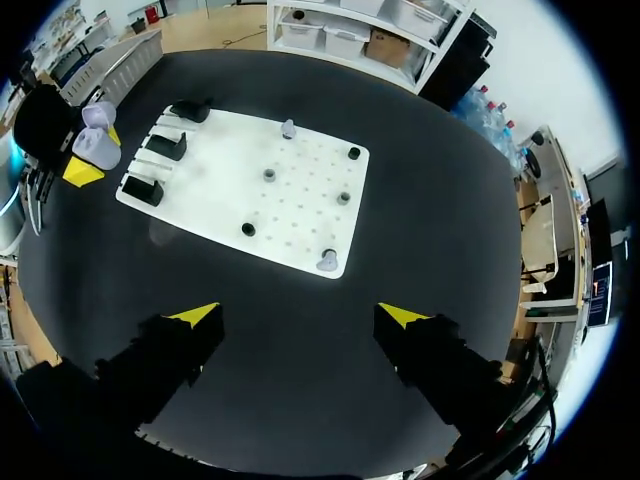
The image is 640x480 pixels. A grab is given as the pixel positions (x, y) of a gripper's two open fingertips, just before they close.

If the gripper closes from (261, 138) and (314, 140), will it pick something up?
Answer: Yes

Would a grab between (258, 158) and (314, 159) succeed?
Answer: No

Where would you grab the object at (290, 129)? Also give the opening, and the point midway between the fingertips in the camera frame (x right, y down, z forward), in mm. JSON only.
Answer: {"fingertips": [[271, 138], [304, 139]], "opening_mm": 37, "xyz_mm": [-21, -105, 219]}

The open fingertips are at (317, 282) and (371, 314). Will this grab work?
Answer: No

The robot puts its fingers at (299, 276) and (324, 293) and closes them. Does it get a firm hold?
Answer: No

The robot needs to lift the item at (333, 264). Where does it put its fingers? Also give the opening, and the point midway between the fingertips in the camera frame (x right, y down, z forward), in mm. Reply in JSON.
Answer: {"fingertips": [[315, 244], [328, 283]], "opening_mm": 38, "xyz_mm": [14, 29, 195]}

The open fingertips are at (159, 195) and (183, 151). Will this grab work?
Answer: No

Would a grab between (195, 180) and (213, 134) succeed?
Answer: No

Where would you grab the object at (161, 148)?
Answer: [[162, 166], [179, 137]]

